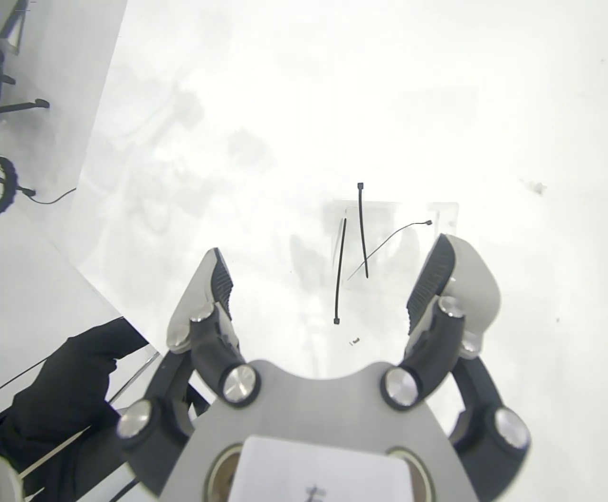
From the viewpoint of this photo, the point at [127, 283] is 32 centimeters away.
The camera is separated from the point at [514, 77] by 17 centimeters.
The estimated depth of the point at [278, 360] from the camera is 25 centimeters.
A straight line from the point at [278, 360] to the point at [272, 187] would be 20 centimeters long.
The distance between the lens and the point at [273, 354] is 25 centimeters.
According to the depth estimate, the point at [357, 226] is 21 centimeters from the camera.
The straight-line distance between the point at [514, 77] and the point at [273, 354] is 35 centimeters.
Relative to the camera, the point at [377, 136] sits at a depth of 20 centimeters.
